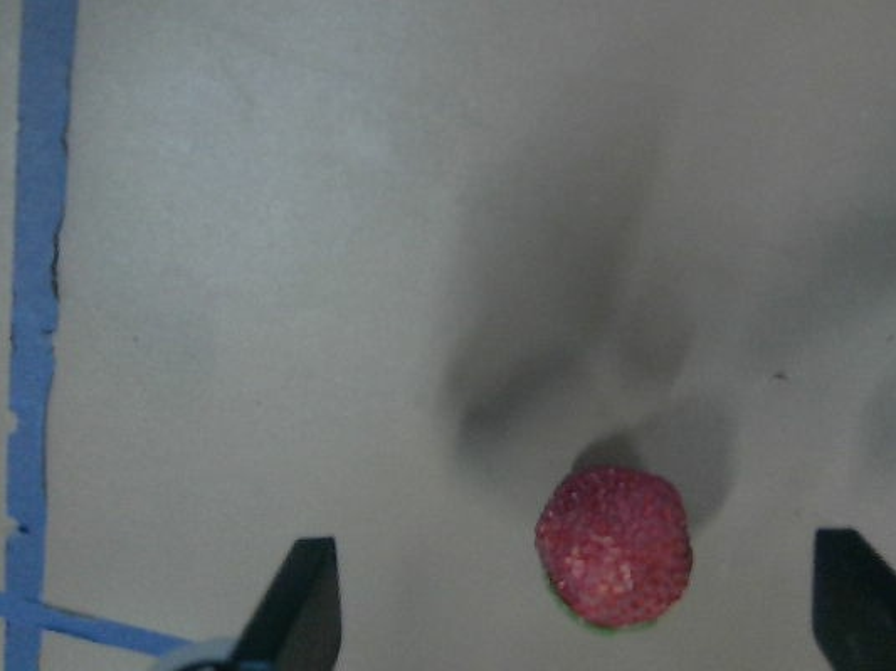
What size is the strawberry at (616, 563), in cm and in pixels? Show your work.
Actual size ~ 3.1 cm
Edges: (601, 466), (626, 625)
Size in pixels = sqrt((626 - 601)**2 + (625 - 466)**2) = 161 px
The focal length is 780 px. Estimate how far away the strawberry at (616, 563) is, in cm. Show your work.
Distance = focal length * actual size / size in pixels = 780 * 3.1 / 161 = 15.0 cm
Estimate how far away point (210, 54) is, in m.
0.140
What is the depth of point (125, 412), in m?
0.174
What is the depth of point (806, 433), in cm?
16.7
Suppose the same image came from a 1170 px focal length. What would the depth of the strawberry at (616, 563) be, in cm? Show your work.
Distance = focal length * actual size / size in pixels = 1170 * 3.1 / 161 = 22.5 cm
